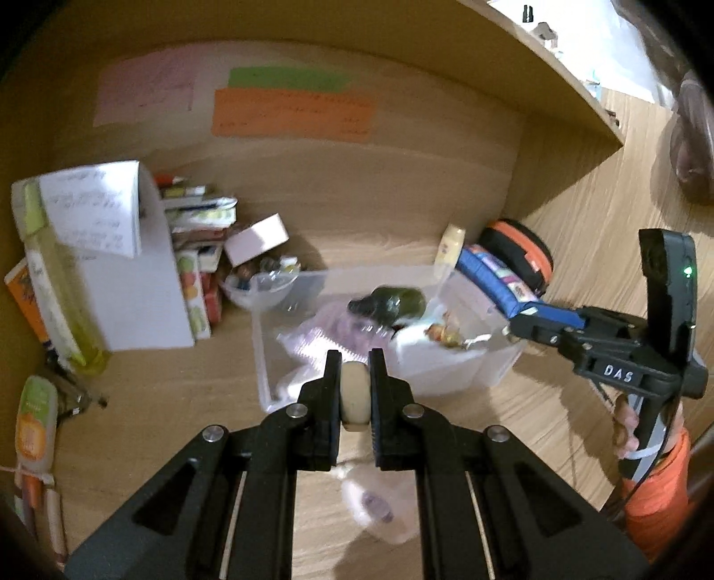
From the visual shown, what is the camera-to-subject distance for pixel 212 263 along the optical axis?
0.823 feet

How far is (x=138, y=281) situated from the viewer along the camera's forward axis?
20.4cm

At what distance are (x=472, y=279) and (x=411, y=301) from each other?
217mm

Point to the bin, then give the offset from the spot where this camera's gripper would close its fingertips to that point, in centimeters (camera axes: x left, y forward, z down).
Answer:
[446,379], offset (-8.1, 9.8, 4.7)

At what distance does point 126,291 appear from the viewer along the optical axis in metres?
0.203

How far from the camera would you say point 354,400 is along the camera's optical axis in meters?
0.093

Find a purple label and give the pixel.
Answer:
(377, 504)

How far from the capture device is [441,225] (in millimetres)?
465

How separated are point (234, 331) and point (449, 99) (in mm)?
449

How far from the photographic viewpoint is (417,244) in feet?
1.542

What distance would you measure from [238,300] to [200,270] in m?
0.065

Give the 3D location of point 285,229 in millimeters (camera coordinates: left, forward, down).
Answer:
(99, 369, -84)

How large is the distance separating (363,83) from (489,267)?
33.8 cm

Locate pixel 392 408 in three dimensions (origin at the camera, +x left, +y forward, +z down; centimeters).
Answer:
(-1.2, 8.1, 3.8)

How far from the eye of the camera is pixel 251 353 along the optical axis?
28.2cm

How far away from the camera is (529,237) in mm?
388

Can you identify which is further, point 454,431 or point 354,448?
point 354,448

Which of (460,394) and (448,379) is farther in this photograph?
(460,394)

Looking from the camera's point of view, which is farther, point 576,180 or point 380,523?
point 576,180
